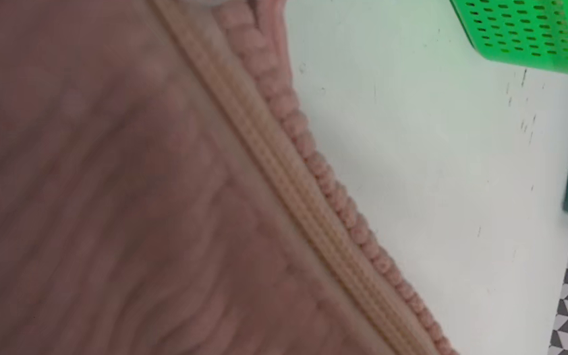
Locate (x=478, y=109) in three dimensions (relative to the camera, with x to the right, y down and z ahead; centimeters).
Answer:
(16.5, -5.4, 36.3)

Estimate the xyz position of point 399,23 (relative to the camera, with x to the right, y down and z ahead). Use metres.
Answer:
(0.072, -0.087, 0.277)

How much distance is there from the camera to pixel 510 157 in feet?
1.393

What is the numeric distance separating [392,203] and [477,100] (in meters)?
0.143

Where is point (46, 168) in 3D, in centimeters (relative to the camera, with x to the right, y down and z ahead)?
(-2.7, -0.1, 6.2)

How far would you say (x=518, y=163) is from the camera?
0.439m

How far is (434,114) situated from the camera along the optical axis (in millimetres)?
314

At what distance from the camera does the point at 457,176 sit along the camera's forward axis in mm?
349

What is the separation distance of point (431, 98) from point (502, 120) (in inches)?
5.40

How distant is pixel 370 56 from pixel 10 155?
0.736 ft

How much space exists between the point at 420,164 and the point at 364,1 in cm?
10.9

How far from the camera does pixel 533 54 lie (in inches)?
10.85

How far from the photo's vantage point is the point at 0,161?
0.061 meters

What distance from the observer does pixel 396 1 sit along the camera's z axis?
0.900 feet

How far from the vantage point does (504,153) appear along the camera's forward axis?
0.414 meters

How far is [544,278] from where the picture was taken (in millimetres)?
552
